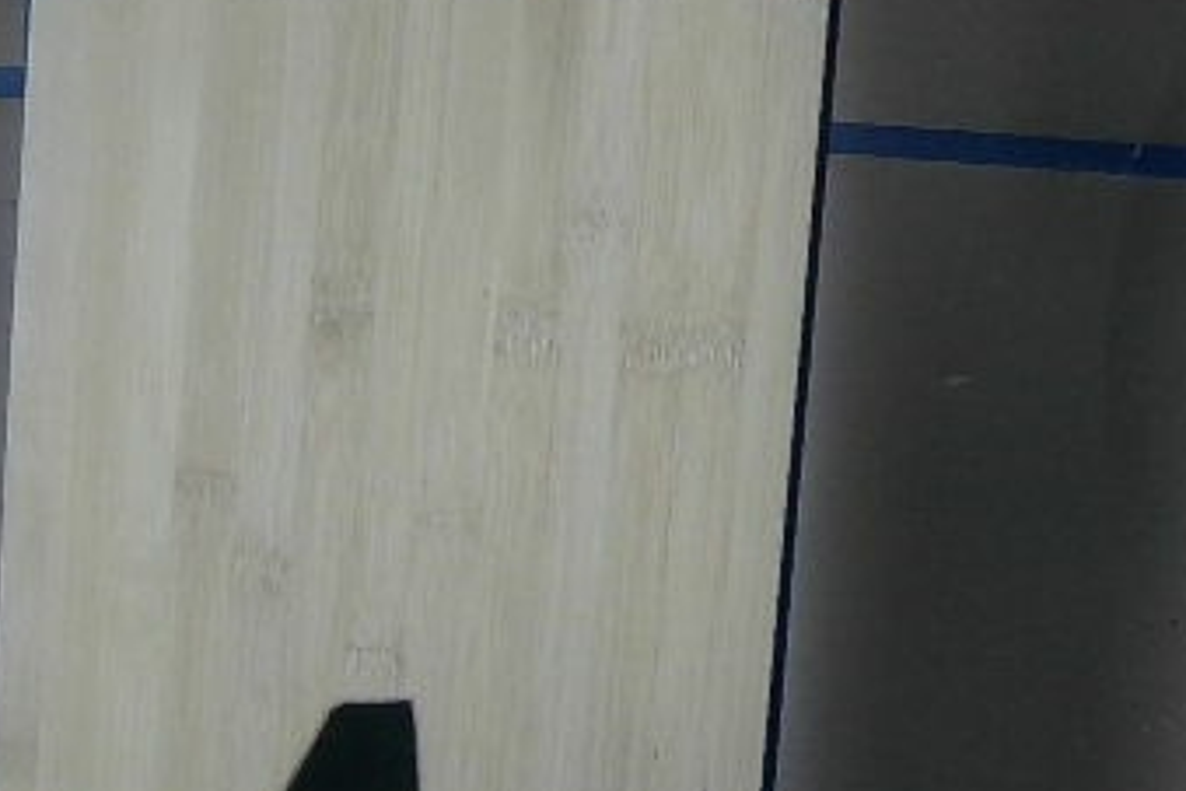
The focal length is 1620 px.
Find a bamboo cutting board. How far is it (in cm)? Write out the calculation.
Pixel: (411, 348)
Edge pixels: (15, 293), (800, 358)
Size in the image = √((800 - 15)² + (358 - 293)²) = 788 px
Real size ≈ 24.4 cm
Distance = focal length · real size / size in the image = 1620 · 24.4 / 788 = 50.2 cm
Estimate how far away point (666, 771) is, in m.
0.51
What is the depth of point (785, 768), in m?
0.52
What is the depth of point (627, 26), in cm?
49.7
